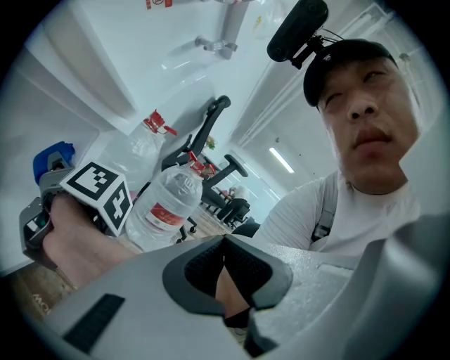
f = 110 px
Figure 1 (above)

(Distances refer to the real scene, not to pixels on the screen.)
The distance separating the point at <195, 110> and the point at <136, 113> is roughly 0.8 meters.
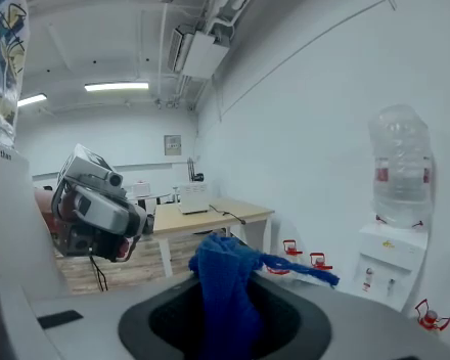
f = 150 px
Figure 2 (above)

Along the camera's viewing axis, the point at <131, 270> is 1.6 meters out.
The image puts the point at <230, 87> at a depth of 2.4 meters.
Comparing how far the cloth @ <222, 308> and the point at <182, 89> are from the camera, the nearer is the cloth @ <222, 308>.
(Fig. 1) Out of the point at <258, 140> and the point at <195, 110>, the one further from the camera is the point at <258, 140>.
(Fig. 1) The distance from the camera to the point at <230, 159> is 0.7 meters.
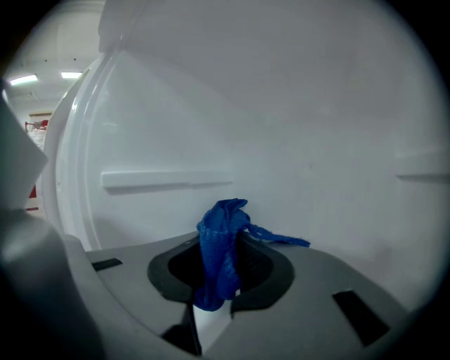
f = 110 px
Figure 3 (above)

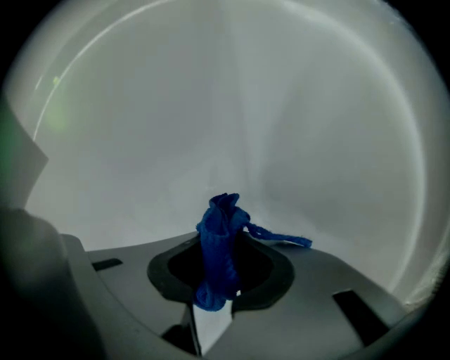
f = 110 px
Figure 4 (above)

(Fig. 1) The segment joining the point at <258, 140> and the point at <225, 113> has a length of 3.0 meters.
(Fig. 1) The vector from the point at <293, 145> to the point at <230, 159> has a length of 3.7 meters.
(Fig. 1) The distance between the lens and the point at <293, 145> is 3.3 meters.
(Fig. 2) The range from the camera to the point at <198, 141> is 4.2 meters.
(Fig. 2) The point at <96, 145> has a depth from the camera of 3.4 meters.
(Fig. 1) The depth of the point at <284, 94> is 1.8 meters.
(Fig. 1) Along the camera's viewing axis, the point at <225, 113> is 1.5 meters out.
